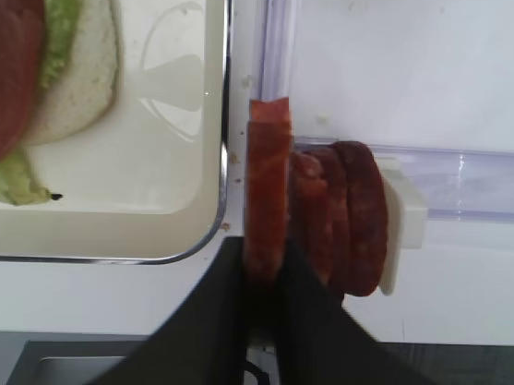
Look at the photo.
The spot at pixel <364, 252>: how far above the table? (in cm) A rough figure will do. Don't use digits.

Six centimetres

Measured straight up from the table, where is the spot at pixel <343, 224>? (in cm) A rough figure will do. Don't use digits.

Six centimetres

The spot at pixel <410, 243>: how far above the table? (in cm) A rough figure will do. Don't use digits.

Four centimetres

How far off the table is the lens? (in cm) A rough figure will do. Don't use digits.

Nineteen centimetres

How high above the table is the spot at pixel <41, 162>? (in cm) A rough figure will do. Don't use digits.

Zero centimetres

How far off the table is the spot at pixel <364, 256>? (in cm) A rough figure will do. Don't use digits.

Six centimetres

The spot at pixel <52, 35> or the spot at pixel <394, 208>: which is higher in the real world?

The spot at pixel <394, 208>

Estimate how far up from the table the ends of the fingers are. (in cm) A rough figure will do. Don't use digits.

Nine centimetres

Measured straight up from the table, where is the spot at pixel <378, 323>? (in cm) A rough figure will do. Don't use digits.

Zero centimetres

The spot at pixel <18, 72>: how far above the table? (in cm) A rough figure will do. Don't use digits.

Three centimetres

